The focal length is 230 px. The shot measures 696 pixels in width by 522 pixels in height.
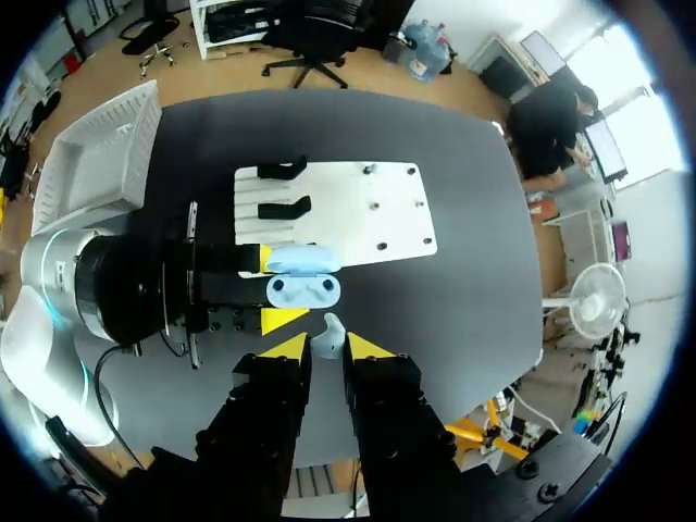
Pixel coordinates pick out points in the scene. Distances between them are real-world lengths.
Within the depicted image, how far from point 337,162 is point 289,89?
196 millimetres

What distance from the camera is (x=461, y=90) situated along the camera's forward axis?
157.1cm

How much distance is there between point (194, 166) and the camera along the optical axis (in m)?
0.30

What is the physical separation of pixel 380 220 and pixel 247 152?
0.754 ft

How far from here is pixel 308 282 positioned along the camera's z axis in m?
0.15

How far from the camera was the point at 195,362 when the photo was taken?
0.14 meters

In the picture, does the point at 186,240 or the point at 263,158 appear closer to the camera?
the point at 186,240

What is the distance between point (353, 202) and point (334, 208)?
3.1 centimetres

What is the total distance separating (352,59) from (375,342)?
1.97 meters

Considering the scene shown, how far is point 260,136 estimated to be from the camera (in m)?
0.33

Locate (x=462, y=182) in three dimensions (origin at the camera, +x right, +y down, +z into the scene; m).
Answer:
(0.252, -0.141, 0.390)

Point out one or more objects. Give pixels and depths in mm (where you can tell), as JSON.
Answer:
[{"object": "small white earbud", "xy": [327, 332]}, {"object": "case", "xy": [306, 289], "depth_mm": 152}]

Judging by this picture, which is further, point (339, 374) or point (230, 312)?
point (339, 374)

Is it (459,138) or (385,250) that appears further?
(459,138)

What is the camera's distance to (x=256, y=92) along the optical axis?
33.7 centimetres

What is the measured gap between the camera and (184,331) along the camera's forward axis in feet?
0.44

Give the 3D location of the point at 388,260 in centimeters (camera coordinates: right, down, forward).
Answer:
(7.8, 1.0, 33.0)

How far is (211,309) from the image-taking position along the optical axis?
15.1 centimetres
